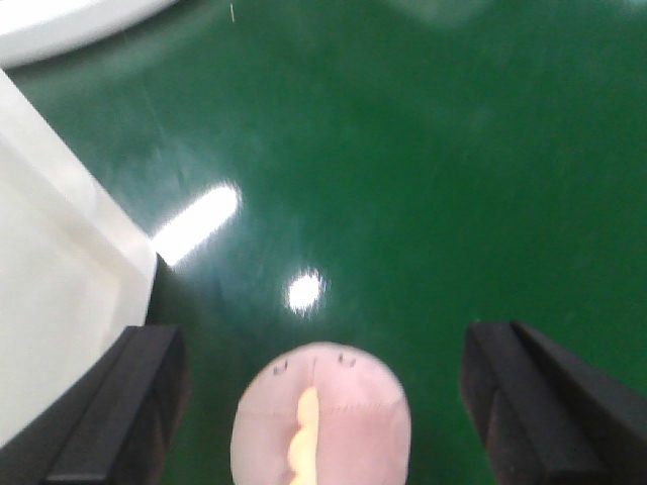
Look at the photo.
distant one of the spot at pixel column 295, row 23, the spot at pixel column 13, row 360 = spot at pixel column 295, row 23
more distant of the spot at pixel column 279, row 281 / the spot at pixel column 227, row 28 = spot at pixel column 227, row 28
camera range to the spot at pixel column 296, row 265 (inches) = 12
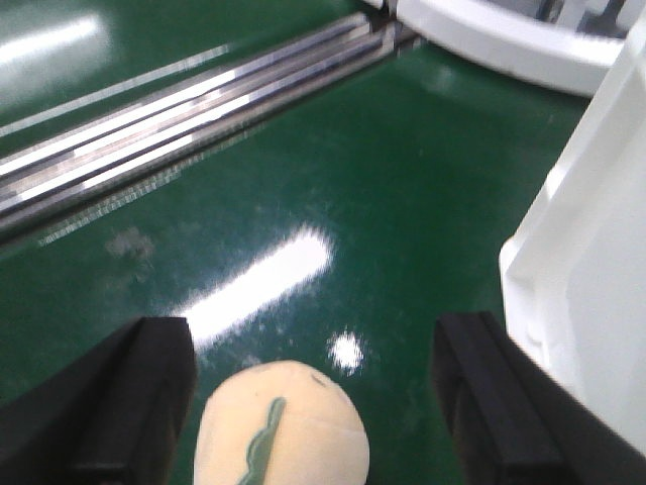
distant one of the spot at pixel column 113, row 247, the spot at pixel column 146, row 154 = spot at pixel column 146, row 154
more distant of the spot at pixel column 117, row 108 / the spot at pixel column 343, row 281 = spot at pixel column 117, row 108
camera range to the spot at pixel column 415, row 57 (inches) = 19
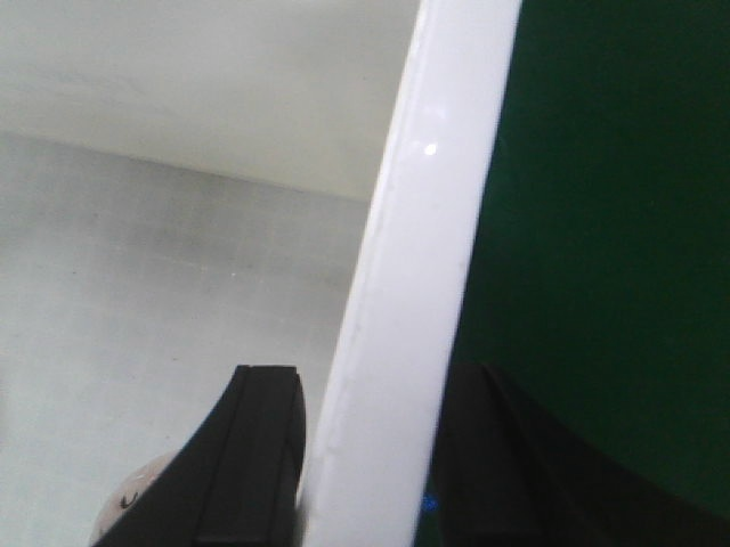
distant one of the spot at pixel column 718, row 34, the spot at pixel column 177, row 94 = spot at pixel column 718, row 34
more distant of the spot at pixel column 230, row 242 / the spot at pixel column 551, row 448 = spot at pixel column 230, row 242
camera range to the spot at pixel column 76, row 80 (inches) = 11
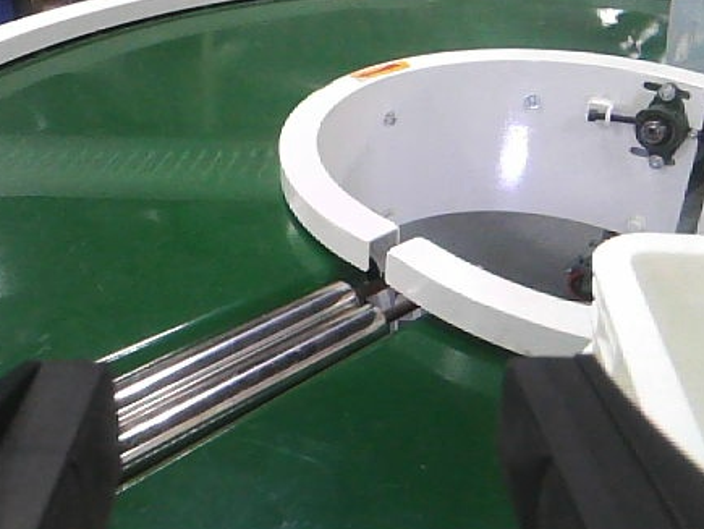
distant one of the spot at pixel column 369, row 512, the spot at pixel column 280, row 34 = spot at pixel column 280, row 34
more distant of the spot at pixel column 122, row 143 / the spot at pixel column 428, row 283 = spot at pixel column 122, row 143
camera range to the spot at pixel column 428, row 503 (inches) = 20
